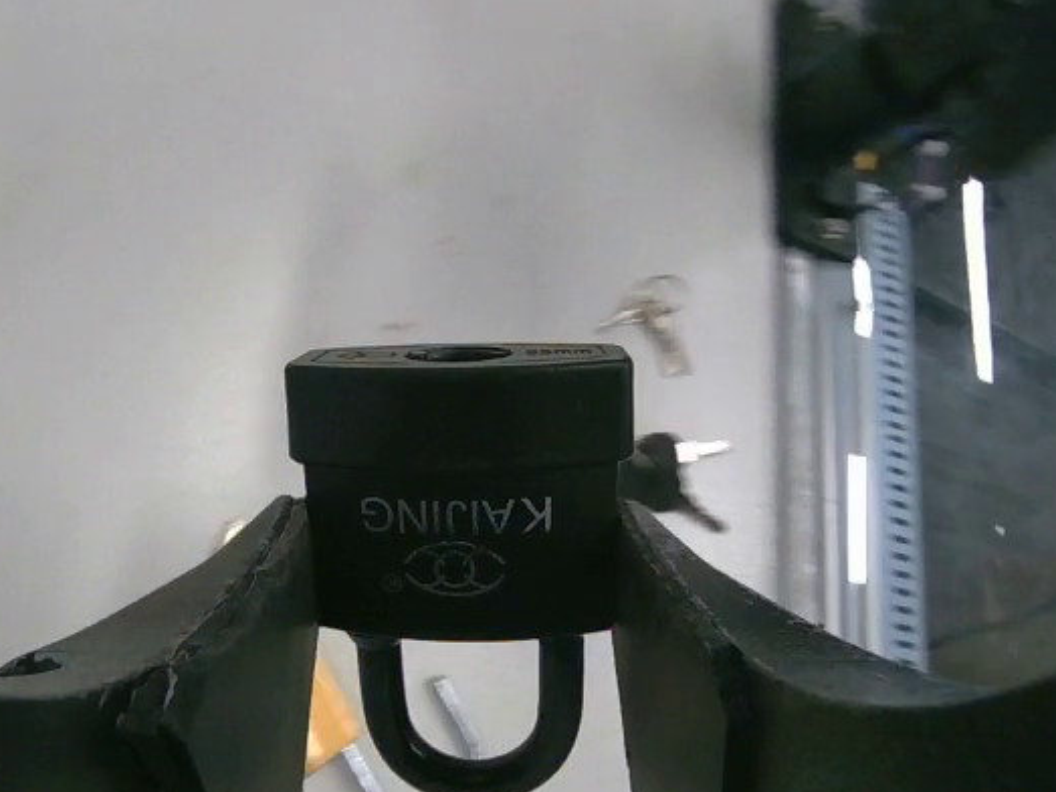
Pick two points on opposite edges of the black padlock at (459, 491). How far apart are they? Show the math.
Actual span ≈ 5.0 cm
Edge pixels: (307, 491), (614, 491)
Apparent span = 614 - 307 = 307 px
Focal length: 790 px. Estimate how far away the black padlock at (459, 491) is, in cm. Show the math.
Distance = focal length · actual span / apparent span = 790 · 5.0 / 307 = 12.9 cm
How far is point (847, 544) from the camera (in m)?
0.477
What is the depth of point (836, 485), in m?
0.485
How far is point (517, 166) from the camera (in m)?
0.438
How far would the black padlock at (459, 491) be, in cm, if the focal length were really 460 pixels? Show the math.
Distance = focal length · actual span / apparent span = 460 · 5.0 / 307 = 7.5 cm
